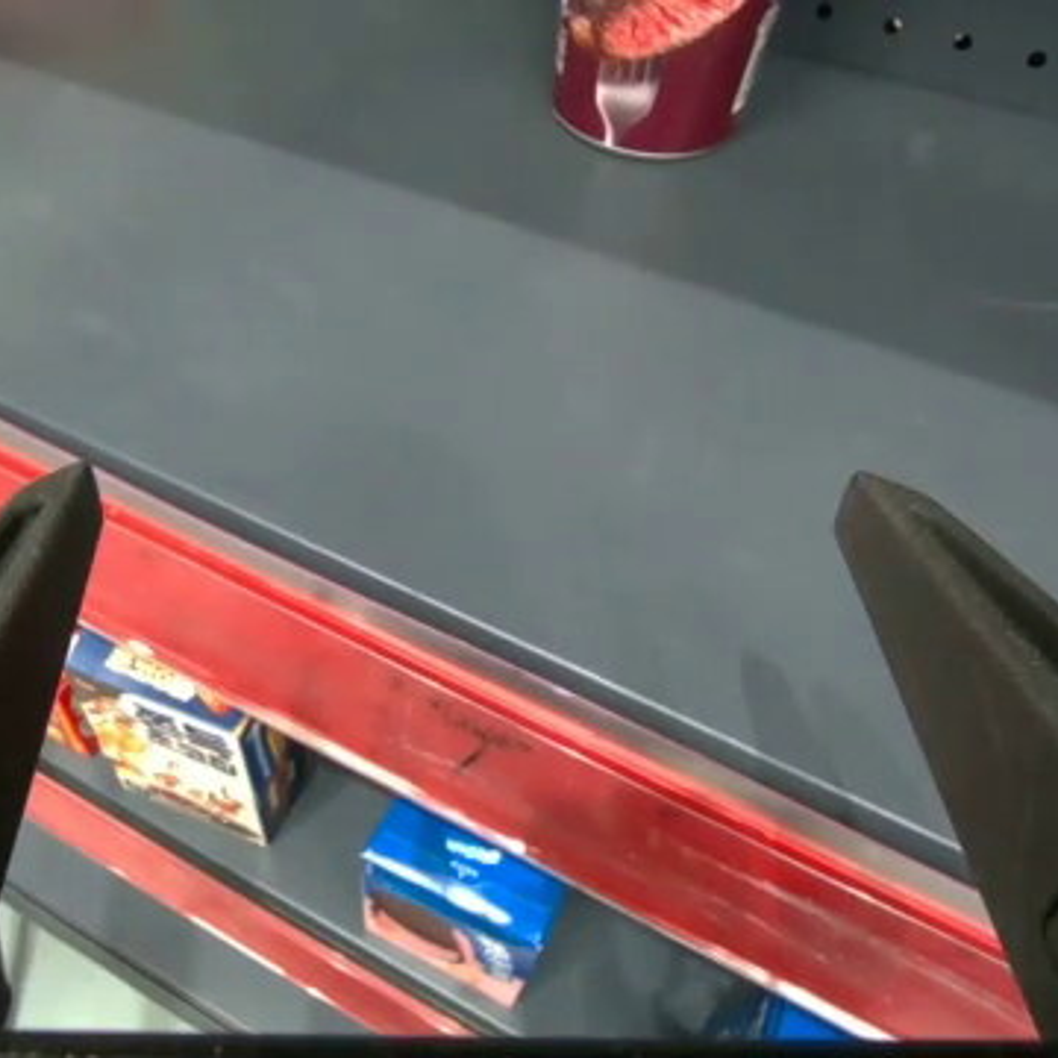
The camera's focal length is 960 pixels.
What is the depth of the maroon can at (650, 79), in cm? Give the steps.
Real size ≈ 6.9 cm
Opposite edges: (556, 79), (753, 79)
Apparent size = 753 − 556 = 197 px
Distance from the camera = focal length × real size / apparent size = 960 × 6.9 / 197 = 33.6 cm
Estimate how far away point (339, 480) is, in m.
0.265
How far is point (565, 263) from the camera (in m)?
0.321
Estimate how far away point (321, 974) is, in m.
0.569
